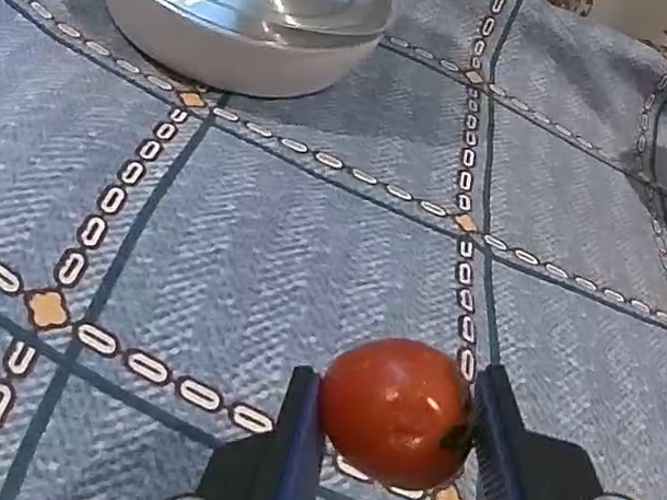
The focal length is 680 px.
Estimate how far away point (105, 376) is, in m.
0.160
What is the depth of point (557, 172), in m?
0.358
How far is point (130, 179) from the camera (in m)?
0.213
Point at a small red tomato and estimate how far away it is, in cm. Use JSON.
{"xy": [396, 407], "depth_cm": 11.3}
